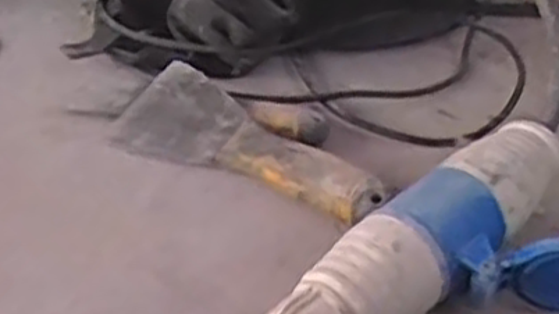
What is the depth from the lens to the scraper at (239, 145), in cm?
52.6
